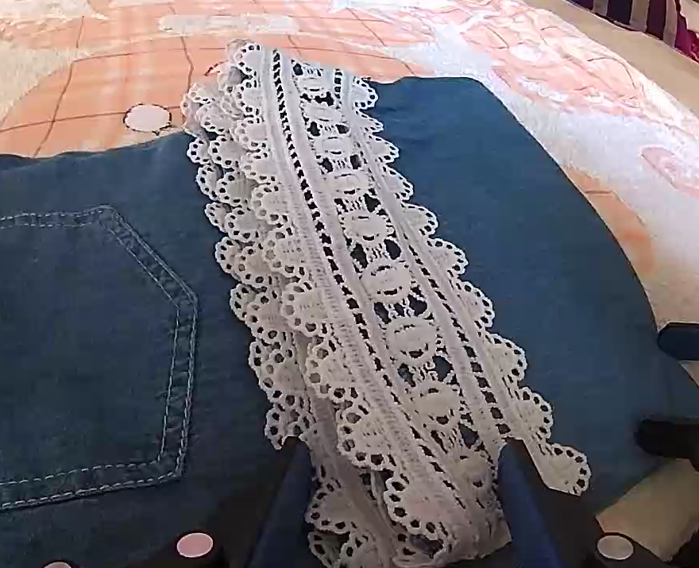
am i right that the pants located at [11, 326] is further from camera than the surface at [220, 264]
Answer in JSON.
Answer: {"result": false}
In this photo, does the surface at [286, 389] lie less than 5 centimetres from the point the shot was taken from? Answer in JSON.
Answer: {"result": false}
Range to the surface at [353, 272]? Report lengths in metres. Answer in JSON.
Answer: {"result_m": 0.151}
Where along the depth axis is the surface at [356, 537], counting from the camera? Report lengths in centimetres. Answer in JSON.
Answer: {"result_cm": 10.1}
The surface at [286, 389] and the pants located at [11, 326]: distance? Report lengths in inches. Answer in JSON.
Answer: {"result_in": 3.1}
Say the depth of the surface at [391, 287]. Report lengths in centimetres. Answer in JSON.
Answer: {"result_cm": 15.0}
